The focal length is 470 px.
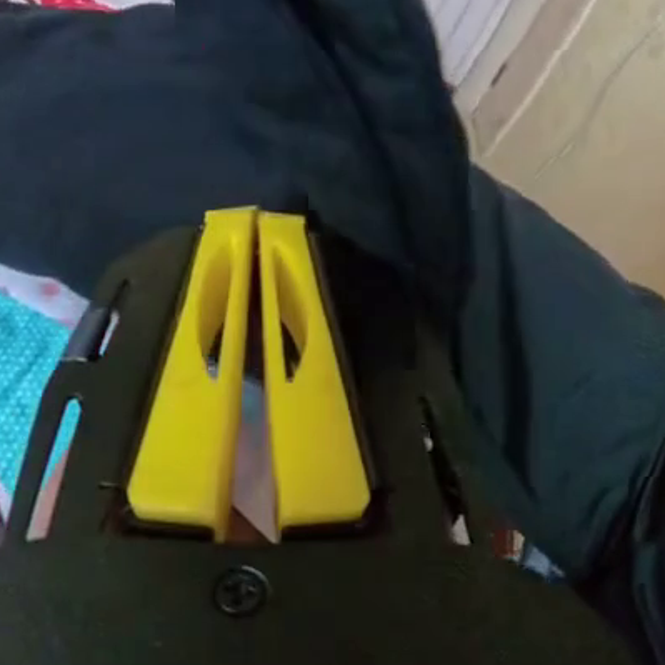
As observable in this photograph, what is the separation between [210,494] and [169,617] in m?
0.020

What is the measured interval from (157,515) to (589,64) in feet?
5.844

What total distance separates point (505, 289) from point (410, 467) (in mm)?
351

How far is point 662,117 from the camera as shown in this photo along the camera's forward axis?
93.9cm

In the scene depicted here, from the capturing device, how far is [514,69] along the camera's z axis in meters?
2.091

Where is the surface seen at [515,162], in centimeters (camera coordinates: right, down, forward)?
(74.1, -63.0, 170.4)

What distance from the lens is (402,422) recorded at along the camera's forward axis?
3.14 inches

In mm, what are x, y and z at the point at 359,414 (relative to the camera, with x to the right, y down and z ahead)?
(5, 14, 80)

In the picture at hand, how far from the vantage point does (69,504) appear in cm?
6.1

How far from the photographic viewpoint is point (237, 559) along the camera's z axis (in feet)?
0.183

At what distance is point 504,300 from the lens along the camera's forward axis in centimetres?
39.3

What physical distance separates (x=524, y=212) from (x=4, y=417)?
422mm

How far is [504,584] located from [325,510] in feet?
0.089

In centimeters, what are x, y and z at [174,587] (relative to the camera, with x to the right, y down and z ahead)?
(-1.8, 3.2, 5.2)

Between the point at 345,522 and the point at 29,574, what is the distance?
44mm

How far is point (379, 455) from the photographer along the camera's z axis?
0.247 ft

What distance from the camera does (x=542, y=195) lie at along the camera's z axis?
56.61 inches

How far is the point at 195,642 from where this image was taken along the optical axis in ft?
0.158
